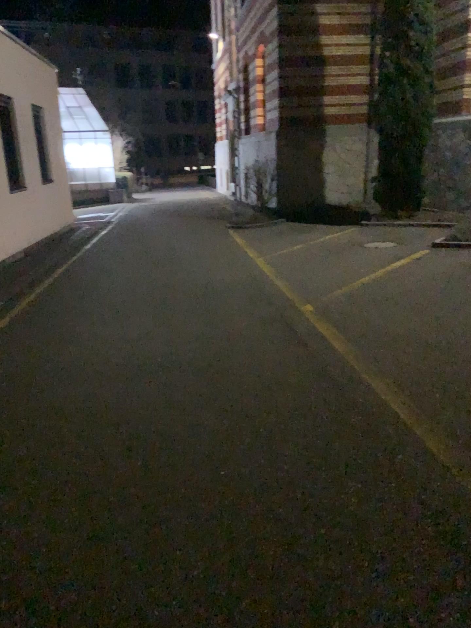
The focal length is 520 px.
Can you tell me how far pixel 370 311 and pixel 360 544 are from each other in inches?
121

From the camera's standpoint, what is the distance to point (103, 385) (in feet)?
12.2

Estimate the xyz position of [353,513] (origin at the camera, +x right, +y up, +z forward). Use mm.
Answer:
(513, -888, 2248)

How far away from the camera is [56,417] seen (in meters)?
3.28

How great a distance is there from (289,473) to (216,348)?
1.85 metres

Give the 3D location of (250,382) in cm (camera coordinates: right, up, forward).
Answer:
(11, -53, 362)

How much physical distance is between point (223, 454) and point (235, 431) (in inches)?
9.2

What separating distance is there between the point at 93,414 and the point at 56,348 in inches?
55.8

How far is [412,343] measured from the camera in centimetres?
409

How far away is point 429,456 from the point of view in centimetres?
256

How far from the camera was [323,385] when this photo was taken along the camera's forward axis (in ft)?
11.5

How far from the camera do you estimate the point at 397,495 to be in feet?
7.66

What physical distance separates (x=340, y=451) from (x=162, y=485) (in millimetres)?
933

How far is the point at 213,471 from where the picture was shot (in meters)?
2.63

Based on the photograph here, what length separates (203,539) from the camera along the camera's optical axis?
216 cm

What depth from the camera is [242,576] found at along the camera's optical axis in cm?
196

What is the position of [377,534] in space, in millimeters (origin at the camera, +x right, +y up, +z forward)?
(582, -924, 2111)
